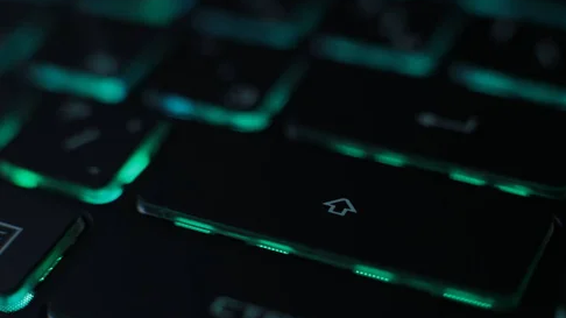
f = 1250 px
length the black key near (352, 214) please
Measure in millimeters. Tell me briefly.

Roughly 41 millimetres at its longest.

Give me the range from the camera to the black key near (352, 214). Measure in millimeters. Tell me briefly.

130 millimetres, roughly.

